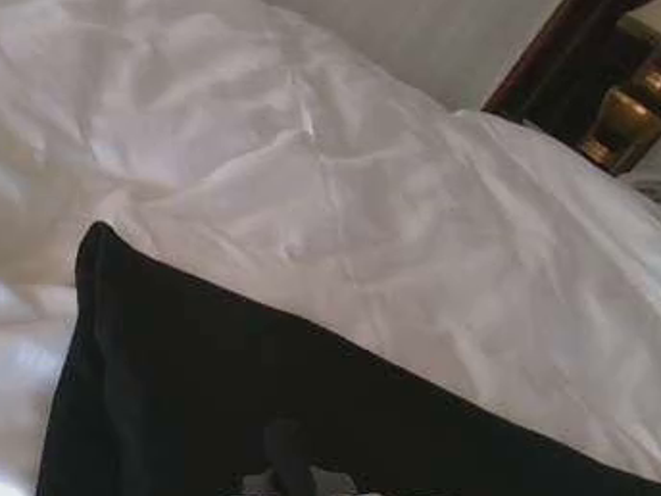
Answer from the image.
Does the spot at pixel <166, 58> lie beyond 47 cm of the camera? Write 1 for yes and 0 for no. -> 1
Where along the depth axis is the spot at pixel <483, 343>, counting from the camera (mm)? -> 605 mm
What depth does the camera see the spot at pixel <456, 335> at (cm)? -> 58.7 cm
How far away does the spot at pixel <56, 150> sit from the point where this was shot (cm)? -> 46.6 cm
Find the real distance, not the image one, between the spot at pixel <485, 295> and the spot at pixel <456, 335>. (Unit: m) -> 0.124 m
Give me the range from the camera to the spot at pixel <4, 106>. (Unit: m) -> 0.449 m
